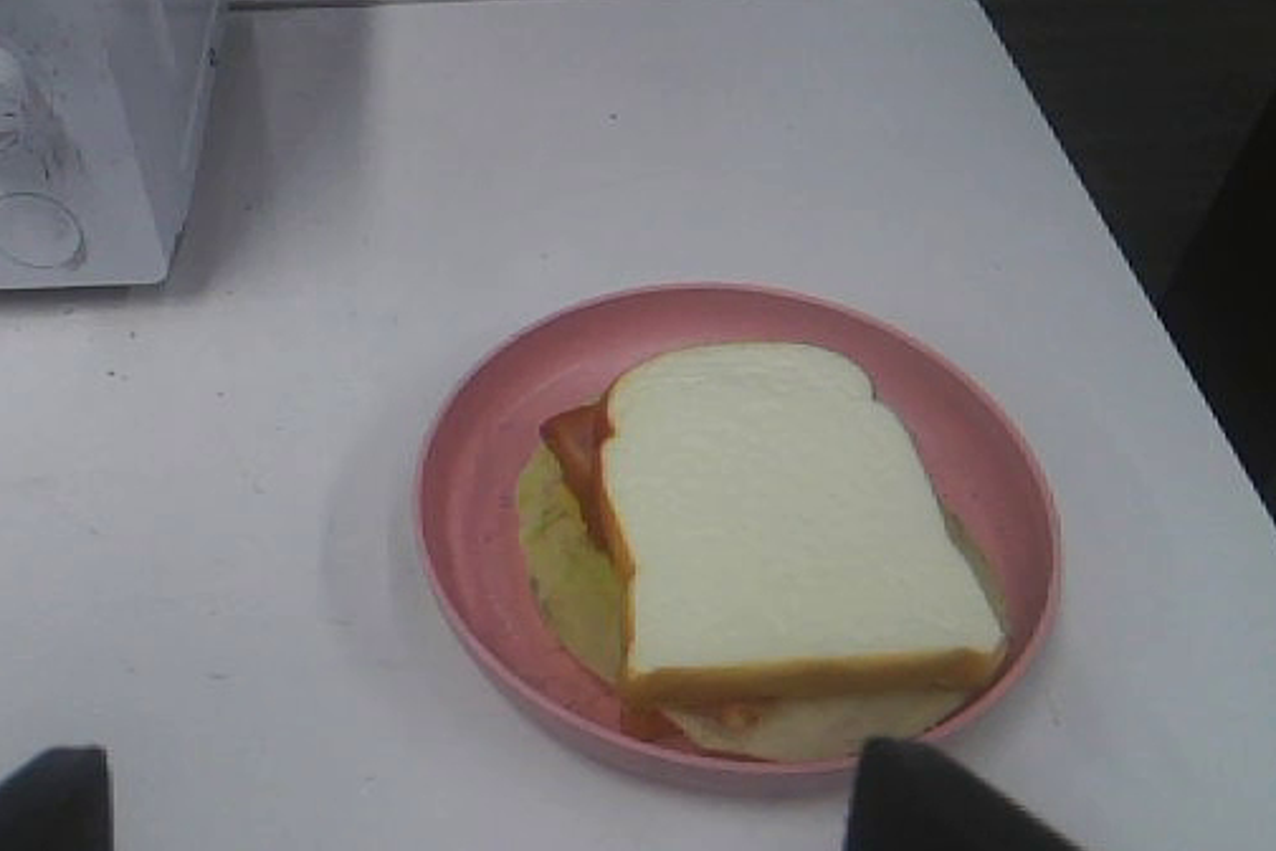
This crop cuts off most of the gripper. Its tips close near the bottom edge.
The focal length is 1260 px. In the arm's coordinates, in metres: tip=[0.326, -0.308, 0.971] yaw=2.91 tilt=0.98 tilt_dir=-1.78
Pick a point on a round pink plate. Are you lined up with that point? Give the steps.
Round pink plate: at (494, 555)
Spot straight below the gripper: below the image
Gap right in the image ≈ 0.007 m
Gap up in the image ≈ 0.194 m
Image right, in the arm's axes = (cos(yaw), sin(yaw)) = (cos(2.91), sin(2.91)) = (-0.973, 0.230)
Image up, in the arm's axes = (-sin(yaw), cos(yaw)) = (-0.230, -0.973)
Move = gap right × image right + gap up × image up = 0.007 × (-0.973, 0.230) + 0.194 × (-0.230, -0.973) = (-0.051, -0.187) m
Target = tip + move = (0.326, -0.308) + (-0.051, -0.187) = (0.275, -0.495) m
Length of the move = √((-0.051)² + (-0.187)²) = 0.194 m
Lined up (within 0.02 m)? 0.194 ≥ 0.02, so no
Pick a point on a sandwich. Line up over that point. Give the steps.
Sandwich: at (773, 543)
Spot straight below the gripper: below the image
Gap right in the image ≈ 0.091 m
Gap up in the image ≈ 0.168 m
Image right, in the arm's axes = (cos(yaw), sin(yaw)) = (cos(2.91), sin(2.91)) = (-0.973, 0.230)
Image up, in the arm's axes = (-sin(yaw), cos(yaw)) = (-0.230, -0.973)
Move = gap right × image right + gap up × image up = 0.091 × (-0.973, 0.230) + 0.168 × (-0.230, -0.973) = (-0.127, -0.143) m
Target = tip + move = (0.326, -0.308) + (-0.127, -0.143) = (0.199, -0.451) m
Length of the move = √((-0.127)² + (-0.143)²) = 0.191 m
Already lined up (within 0.02 m)? 0.191 ≥ 0.02, so no
